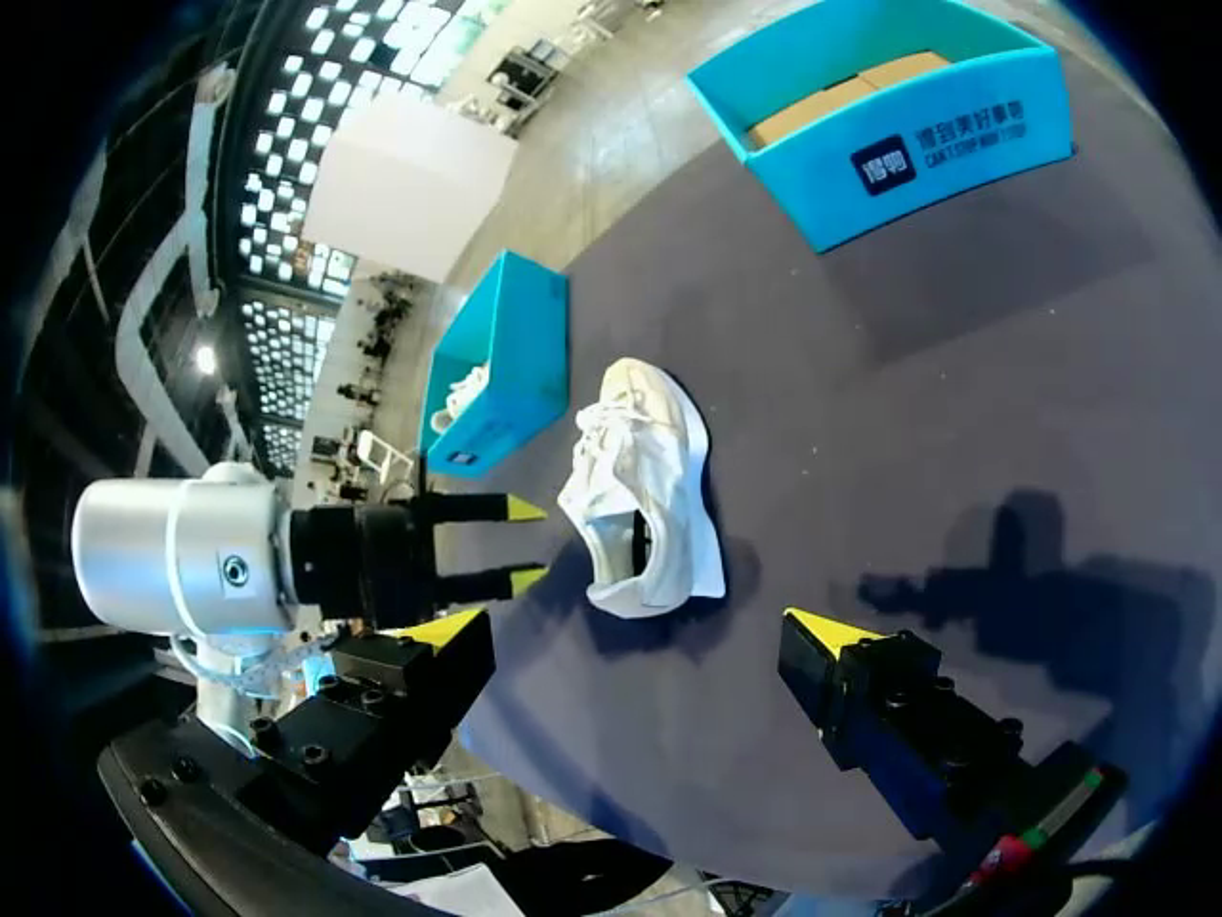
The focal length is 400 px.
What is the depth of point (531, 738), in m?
0.551
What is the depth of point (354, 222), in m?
3.972
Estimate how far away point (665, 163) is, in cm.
196.3
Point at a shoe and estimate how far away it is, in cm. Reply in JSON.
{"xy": [650, 488], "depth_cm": 34.5}
